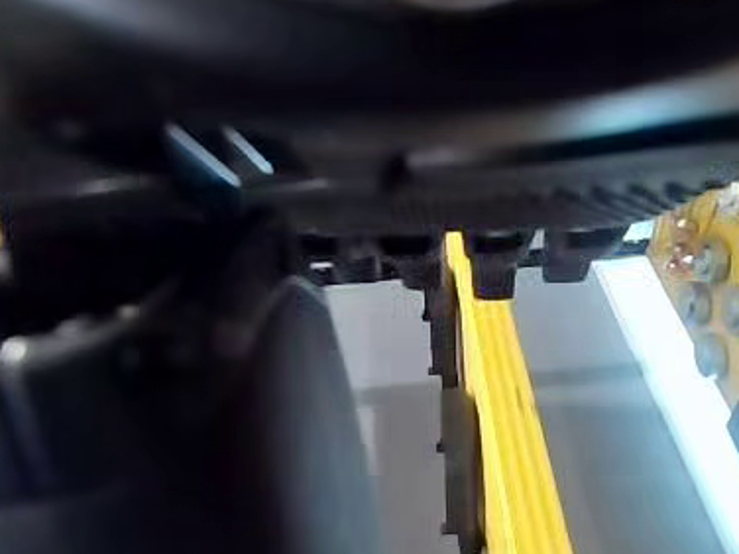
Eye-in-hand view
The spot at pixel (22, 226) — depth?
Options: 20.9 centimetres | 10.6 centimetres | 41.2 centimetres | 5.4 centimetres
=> 5.4 centimetres
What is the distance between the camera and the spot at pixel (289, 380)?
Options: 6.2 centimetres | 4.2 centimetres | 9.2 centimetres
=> 6.2 centimetres
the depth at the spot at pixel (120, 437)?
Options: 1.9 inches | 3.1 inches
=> 1.9 inches
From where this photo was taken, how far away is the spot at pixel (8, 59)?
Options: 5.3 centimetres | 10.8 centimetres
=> 5.3 centimetres
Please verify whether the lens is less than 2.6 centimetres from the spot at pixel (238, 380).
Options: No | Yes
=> No
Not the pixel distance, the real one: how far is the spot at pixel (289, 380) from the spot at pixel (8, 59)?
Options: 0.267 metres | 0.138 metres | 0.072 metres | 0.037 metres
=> 0.037 metres
